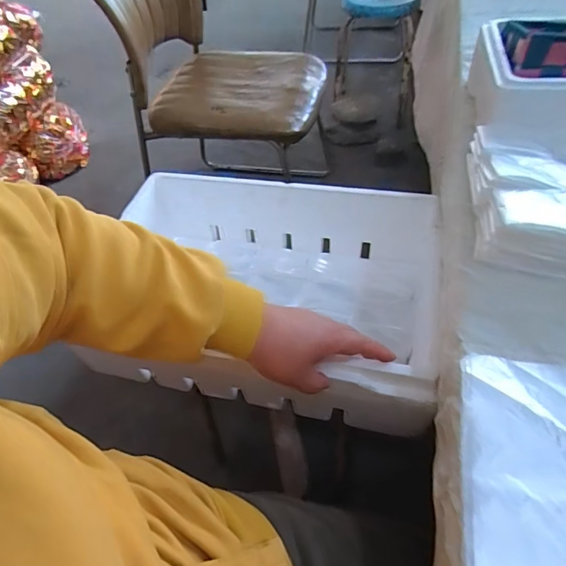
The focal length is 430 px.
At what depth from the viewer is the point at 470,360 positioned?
1.202 feet

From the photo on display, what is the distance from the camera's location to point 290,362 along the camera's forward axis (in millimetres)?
402

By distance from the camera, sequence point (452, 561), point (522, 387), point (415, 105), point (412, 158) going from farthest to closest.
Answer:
point (415, 105), point (412, 158), point (522, 387), point (452, 561)

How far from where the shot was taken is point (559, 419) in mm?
335

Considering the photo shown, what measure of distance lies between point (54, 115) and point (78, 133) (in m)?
0.084

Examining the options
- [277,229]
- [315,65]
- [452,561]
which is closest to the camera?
[452,561]

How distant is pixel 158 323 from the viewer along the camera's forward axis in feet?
1.121

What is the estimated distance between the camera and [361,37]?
2050mm

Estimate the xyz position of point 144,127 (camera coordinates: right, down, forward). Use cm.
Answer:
(-32.7, -36.2, 102.4)

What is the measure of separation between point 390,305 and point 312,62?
834 mm

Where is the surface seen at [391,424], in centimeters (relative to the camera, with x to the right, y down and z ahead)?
(12.7, 16.8, 50.5)

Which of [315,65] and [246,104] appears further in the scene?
[315,65]

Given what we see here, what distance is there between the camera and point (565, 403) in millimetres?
342

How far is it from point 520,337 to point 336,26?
2249 millimetres

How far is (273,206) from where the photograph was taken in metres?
0.665

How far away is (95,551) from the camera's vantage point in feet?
0.525

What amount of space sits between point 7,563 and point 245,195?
1.888 ft

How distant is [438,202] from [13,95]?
4.295 feet

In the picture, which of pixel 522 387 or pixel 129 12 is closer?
pixel 522 387

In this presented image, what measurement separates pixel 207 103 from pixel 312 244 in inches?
21.24

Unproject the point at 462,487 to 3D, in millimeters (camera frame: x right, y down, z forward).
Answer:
(129, 148, 307)

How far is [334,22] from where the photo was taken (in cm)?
219.5

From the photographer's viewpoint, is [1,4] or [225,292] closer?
[225,292]
